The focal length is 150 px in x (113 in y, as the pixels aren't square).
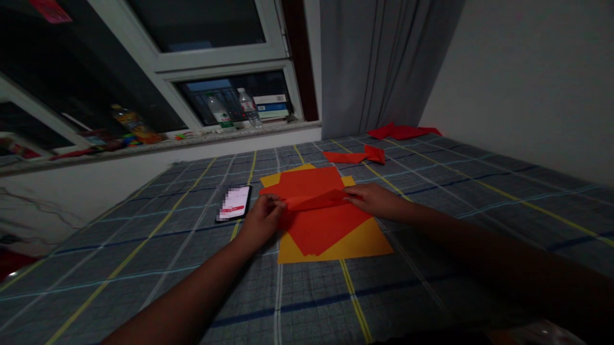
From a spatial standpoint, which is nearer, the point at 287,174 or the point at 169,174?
the point at 287,174

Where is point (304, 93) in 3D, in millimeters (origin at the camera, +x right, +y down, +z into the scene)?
(-35, -497, 722)

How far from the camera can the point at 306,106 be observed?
2.489 feet

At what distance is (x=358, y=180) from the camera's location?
0.482m

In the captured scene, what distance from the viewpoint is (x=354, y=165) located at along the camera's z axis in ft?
1.887

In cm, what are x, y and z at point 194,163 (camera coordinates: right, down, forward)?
(-60.8, -6.7, 79.8)

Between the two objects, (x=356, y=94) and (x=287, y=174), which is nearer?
(x=287, y=174)

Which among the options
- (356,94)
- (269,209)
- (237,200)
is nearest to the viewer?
(269,209)

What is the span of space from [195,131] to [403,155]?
3.391 feet

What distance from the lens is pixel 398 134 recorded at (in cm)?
76.3

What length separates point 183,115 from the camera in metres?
0.776

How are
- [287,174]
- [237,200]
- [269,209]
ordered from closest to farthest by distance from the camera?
1. [269,209]
2. [237,200]
3. [287,174]

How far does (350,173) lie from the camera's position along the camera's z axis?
1.732ft

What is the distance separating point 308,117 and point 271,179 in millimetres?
498

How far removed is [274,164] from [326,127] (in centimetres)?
40.5

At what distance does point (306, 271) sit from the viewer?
0.261 meters

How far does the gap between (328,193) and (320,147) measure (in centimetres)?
49.6

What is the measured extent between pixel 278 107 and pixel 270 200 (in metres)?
0.690

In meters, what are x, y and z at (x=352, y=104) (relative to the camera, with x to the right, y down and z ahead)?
(0.199, -0.443, 0.740)

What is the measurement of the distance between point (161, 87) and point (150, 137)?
308 millimetres

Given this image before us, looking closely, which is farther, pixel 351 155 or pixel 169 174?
pixel 169 174

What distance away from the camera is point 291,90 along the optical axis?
2.648 ft

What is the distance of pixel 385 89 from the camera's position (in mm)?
723
